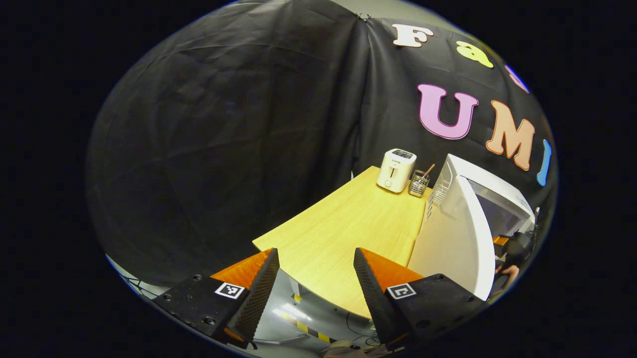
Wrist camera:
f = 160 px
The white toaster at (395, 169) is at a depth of 56.9cm.
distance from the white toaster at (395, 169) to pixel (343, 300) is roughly 53.2cm
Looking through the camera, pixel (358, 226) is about 41.4cm away.
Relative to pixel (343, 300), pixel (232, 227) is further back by 28.0cm.
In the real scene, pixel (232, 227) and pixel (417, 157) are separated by 93.3cm, point to point.
